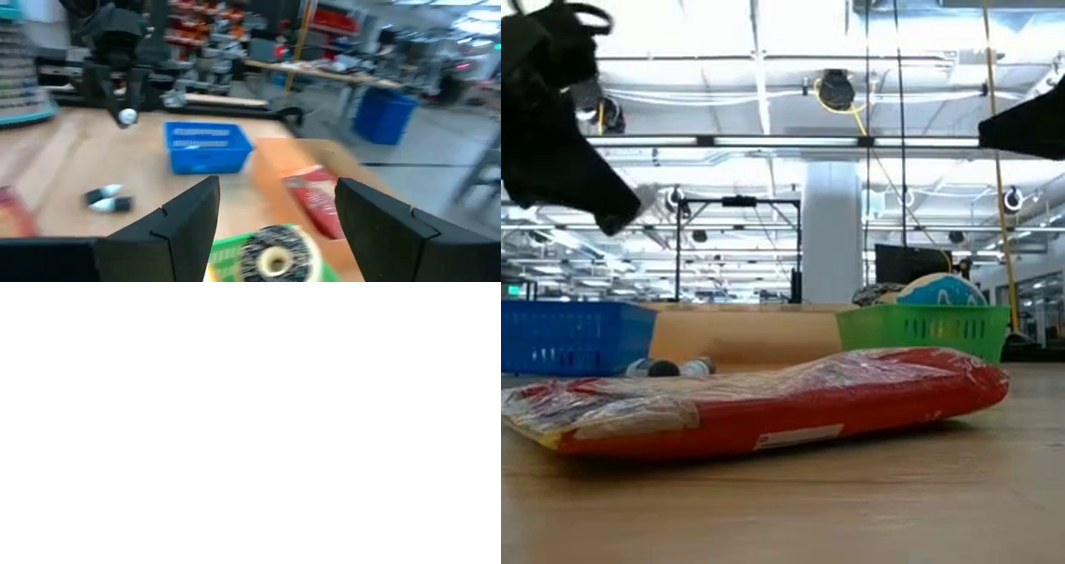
**Question:** Still short of the held bottle seen at (127,116) after the jaws advance 500 mm straight ahead?
A) No
B) Yes
**Answer:** A

**Question:** Is the target, the held bottle seen at (127,116), left or right of where the fingers are?
A) left
B) right
**Answer:** A

